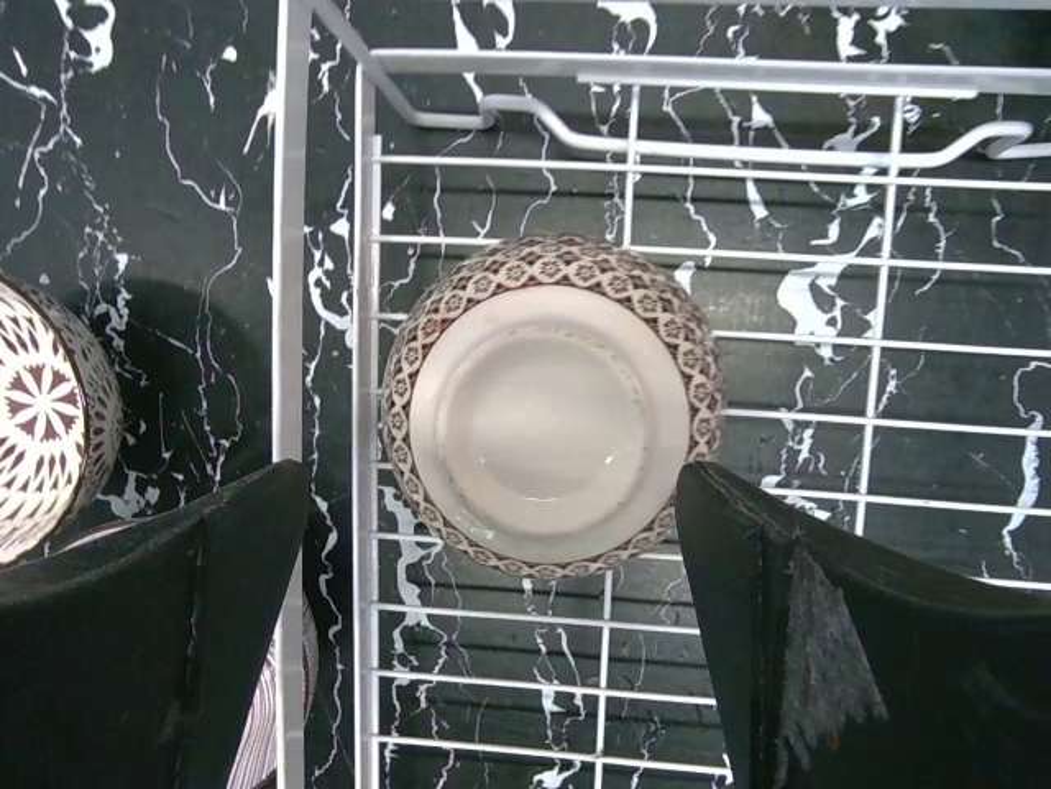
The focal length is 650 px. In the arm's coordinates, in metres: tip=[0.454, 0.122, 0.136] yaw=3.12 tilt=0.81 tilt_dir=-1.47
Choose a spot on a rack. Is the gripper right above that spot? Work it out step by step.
Rack: pixel (293, 247)
Going straight down, the gripper lands at: (498, 463)
Gap right in the image ≈ -0.051 m
Gap up in the image ≈ 0.054 m
Image right, in the arm's axes = (cos(yaw), sin(yaw)) = (cos(3.12), sin(3.12)) = (-1.000, 0.022)
Image up, in the arm's axes = (-sin(yaw), cos(yaw)) = (-0.022, -1.000)
Move = gap right × image right + gap up × image up = -0.051 × (-1.000, 0.022) + 0.054 × (-0.022, -1.000) = (0.050, -0.055) m
New position = tip + move = (0.454, 0.122) + (0.050, -0.055) = (0.504, 0.067) m
Distance to move = √(0.050² + (-0.055)²) = 0.074 m
Lined up (within 0.02 m)? 0.074 ≥ 0.02, so no
